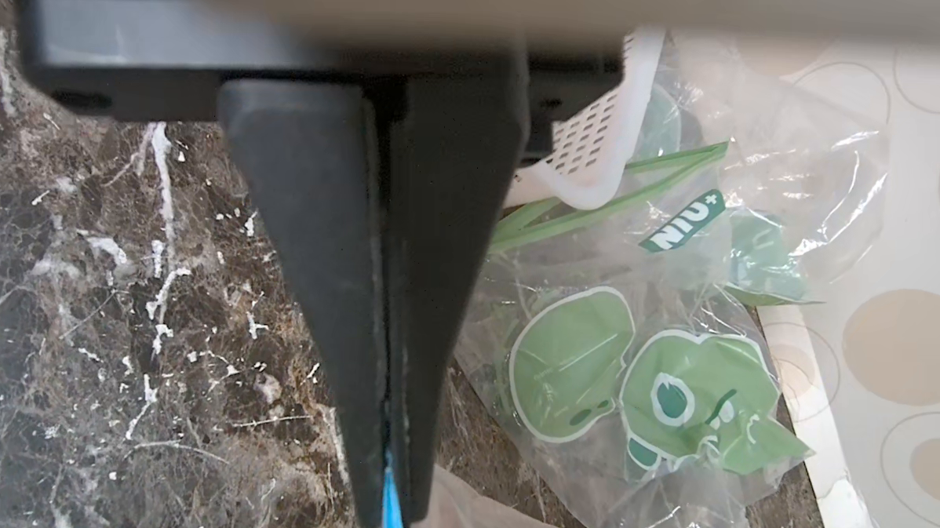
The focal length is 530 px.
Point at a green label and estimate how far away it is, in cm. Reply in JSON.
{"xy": [704, 208], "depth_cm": 36.8}
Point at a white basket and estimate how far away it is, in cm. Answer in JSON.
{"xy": [594, 159], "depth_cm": 34.1}
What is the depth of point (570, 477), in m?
0.388
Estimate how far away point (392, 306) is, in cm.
9.0
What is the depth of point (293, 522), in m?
0.290
